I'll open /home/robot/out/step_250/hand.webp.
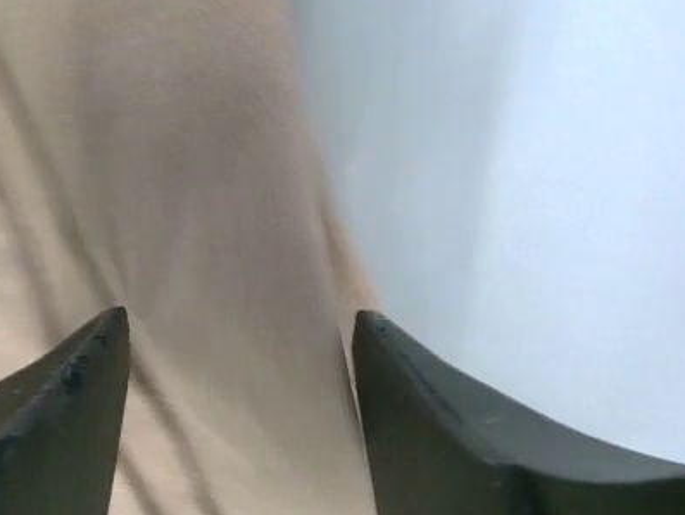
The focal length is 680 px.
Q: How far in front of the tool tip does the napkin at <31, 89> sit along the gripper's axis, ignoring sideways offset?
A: 4.0 centimetres.
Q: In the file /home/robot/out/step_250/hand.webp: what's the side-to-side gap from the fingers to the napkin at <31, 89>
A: My estimate is 4.6 centimetres left.
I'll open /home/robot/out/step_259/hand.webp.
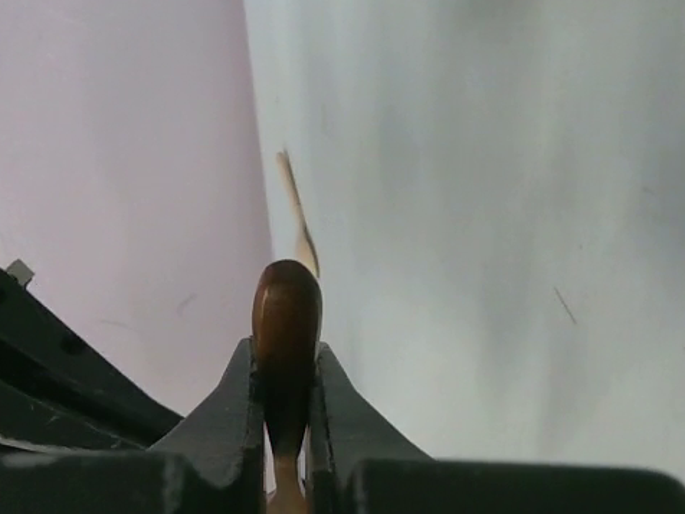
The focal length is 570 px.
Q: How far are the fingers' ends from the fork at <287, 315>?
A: The gap is 4.4 centimetres.
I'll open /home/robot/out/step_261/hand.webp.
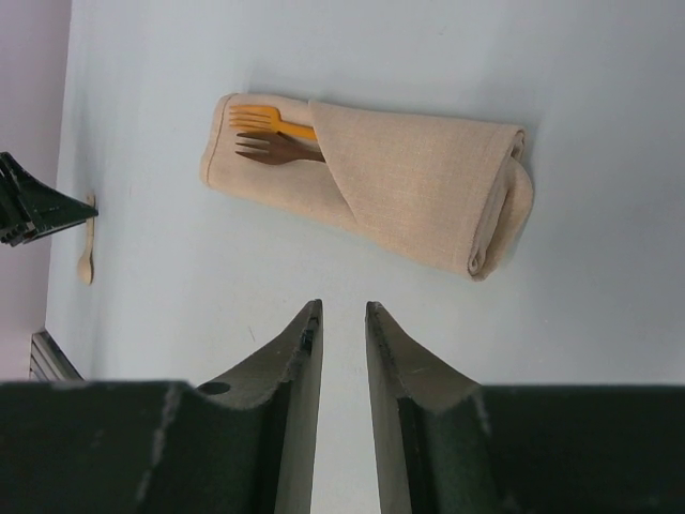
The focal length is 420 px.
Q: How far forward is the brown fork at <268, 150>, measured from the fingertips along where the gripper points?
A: 18.6 centimetres along the approach axis.
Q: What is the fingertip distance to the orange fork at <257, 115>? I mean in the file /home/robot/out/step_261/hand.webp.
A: The gap is 22.7 centimetres.
